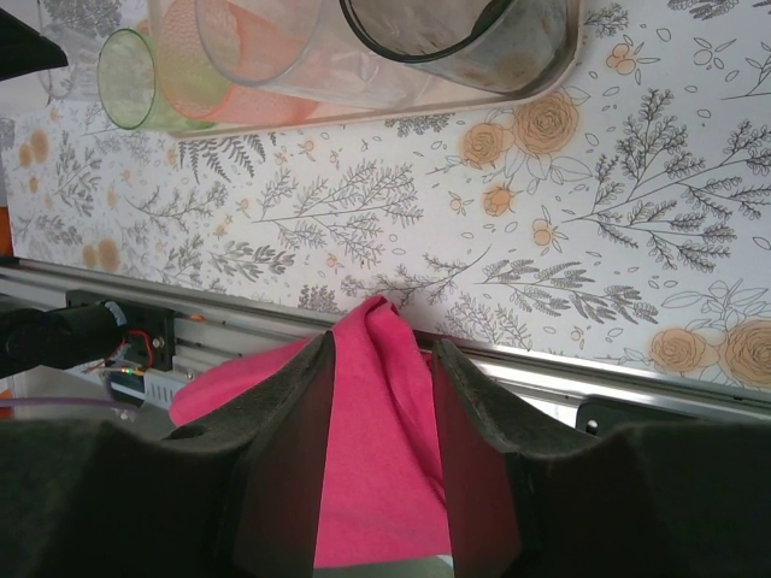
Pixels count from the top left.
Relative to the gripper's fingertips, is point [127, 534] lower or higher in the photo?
lower
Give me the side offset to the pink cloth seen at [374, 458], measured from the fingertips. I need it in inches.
0.3 to the left
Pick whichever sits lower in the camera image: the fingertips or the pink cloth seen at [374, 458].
the pink cloth seen at [374, 458]
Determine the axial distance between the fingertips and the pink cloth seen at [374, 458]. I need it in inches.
1.6
